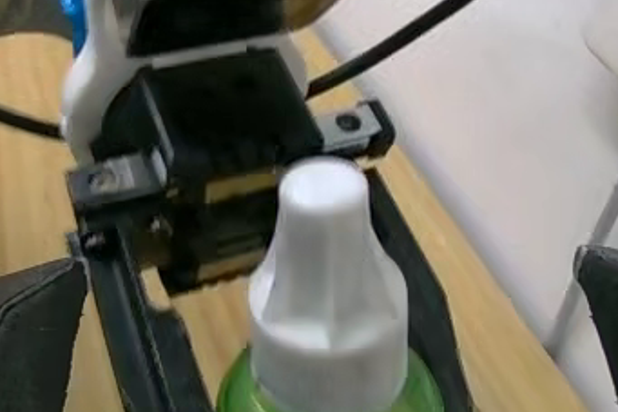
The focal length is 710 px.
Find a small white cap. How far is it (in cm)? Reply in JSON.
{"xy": [325, 294], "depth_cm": 9.9}
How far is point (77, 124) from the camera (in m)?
0.177
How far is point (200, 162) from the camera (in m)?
0.149
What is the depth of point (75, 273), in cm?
9.8
